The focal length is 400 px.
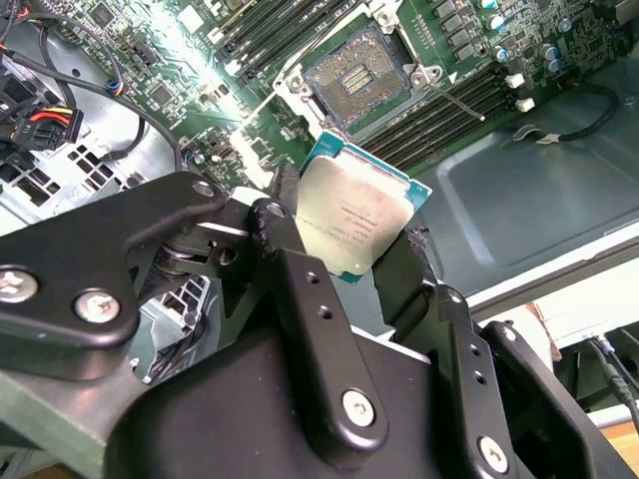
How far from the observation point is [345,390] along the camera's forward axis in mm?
64

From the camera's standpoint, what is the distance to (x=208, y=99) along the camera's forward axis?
0.942ft

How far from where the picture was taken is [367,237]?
14.9 centimetres

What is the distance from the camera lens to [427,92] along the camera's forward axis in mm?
279

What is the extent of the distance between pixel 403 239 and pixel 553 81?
8.53 inches

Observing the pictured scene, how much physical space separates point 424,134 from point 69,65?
0.266m

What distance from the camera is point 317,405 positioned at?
2.40 inches

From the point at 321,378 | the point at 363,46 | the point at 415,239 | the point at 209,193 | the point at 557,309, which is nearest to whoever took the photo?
the point at 321,378

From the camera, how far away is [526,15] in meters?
0.251

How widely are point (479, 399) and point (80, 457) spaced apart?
6.9cm

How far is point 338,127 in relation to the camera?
0.962ft

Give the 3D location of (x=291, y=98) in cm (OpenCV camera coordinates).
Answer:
(-1.9, -9.6, 27.3)

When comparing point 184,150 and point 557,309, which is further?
point 557,309

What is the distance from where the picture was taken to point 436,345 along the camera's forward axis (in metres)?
0.098

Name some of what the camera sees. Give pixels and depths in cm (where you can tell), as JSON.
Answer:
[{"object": "cpu", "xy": [354, 216], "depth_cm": 14.5}, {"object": "thin wire lever", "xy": [454, 99]}]

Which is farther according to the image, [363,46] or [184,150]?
[184,150]

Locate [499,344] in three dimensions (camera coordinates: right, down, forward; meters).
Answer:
(0.049, 0.029, 0.106)

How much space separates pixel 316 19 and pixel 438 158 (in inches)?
5.37
